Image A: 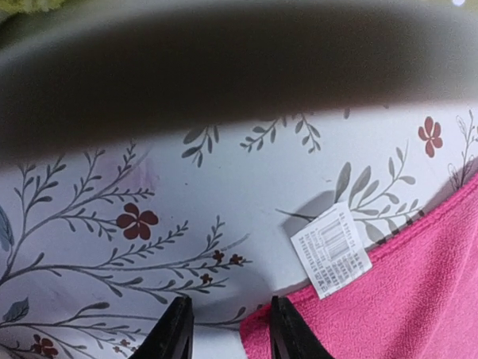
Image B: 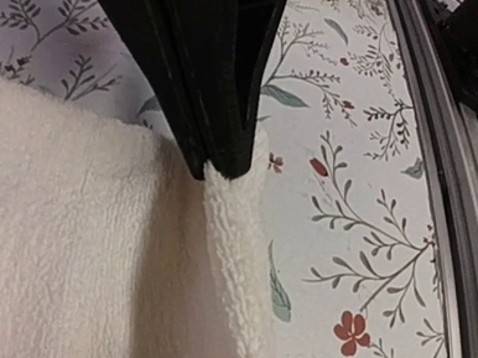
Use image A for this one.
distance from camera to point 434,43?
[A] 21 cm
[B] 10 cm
B
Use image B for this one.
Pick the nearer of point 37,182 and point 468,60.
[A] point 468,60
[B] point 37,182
B
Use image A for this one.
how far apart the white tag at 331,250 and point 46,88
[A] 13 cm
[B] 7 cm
A
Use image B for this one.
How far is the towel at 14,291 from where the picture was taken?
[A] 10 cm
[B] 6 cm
A
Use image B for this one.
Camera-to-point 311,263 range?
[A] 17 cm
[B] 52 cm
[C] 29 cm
A
